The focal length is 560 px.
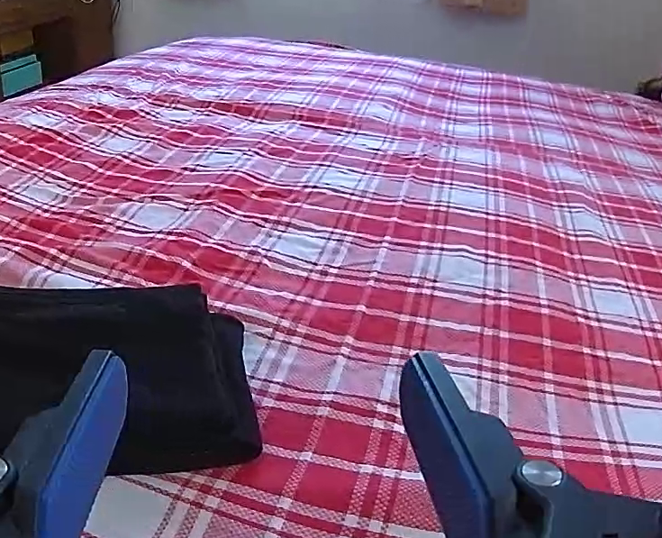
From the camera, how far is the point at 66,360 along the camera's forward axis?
0.336 metres

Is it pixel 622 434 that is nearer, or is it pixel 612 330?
pixel 622 434

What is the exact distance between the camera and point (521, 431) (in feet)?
1.182

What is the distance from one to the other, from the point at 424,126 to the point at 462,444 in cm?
86.8

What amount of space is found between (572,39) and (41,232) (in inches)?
83.98

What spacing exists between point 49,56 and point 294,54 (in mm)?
1508

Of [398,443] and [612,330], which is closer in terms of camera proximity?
[398,443]

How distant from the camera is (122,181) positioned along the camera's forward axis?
641mm

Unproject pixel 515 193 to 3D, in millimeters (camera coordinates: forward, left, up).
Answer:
(690, -242, 94)

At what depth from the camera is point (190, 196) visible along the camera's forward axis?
2.009 feet

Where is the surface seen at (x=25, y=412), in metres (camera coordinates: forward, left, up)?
(0.312, 0.194, -0.098)

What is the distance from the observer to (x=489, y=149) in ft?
2.746

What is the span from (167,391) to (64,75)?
239.8 centimetres

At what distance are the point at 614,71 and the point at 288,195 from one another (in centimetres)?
194.6

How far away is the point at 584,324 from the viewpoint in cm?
46.4

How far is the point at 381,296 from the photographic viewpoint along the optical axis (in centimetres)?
48.7

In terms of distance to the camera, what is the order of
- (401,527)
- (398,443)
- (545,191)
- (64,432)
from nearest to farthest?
(64,432)
(401,527)
(398,443)
(545,191)

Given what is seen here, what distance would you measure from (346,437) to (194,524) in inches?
4.45

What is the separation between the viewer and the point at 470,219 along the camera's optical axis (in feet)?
2.025

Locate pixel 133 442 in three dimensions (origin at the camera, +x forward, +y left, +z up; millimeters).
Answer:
(301, 113, -104)

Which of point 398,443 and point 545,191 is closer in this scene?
point 398,443

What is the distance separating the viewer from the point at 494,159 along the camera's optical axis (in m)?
0.799

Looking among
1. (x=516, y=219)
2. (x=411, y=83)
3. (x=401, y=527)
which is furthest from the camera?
(x=411, y=83)
